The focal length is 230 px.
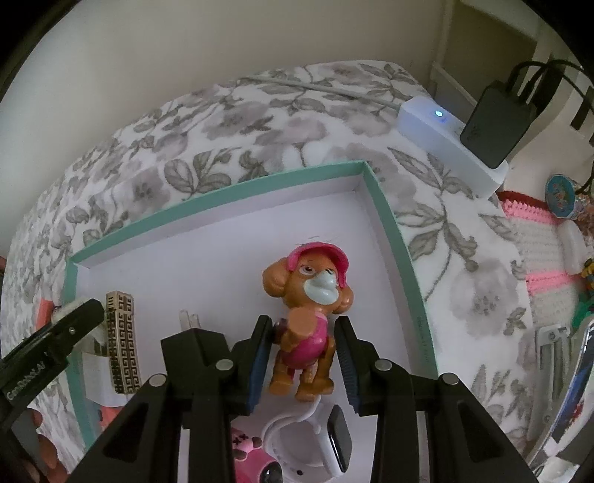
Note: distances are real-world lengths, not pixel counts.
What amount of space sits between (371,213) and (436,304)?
7.7 cm

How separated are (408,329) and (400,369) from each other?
0.060 m

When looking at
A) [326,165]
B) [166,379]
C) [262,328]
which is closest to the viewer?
[166,379]

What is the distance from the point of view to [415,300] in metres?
0.112

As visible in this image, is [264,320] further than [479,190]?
No

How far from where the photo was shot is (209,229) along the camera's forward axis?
0.162m

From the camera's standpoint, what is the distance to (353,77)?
8.81 inches

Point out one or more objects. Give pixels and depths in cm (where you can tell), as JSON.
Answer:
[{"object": "pink cap", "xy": [317, 248], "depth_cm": 11.1}, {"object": "blue light", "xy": [439, 114], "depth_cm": 15.0}, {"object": "pink toy", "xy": [249, 450], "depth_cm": 8.5}, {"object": "white smartwatch", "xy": [327, 442], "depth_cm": 8.2}, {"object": "black adapter", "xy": [498, 126]}]

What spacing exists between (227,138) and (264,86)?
110 mm

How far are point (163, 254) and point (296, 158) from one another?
0.134m

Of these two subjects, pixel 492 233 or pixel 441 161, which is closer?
pixel 492 233

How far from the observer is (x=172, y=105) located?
24.8 centimetres

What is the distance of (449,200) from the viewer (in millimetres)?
156

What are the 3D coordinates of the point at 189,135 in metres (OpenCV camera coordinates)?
(-0.129, -0.145, 0.211)

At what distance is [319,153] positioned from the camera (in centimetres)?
17.6

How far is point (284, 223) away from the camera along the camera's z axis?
0.158m

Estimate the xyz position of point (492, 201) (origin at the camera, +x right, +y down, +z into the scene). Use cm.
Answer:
(18.0, -5.7, 15.3)

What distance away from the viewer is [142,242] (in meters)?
0.162
